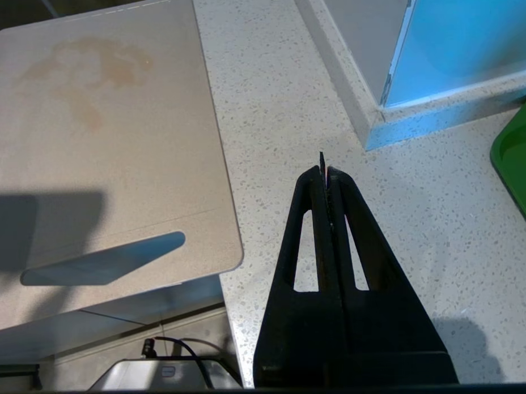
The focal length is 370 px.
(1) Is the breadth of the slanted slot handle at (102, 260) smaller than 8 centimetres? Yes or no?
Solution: yes
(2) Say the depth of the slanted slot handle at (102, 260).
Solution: roughly 345 millimetres
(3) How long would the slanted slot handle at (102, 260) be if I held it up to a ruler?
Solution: roughly 134 millimetres
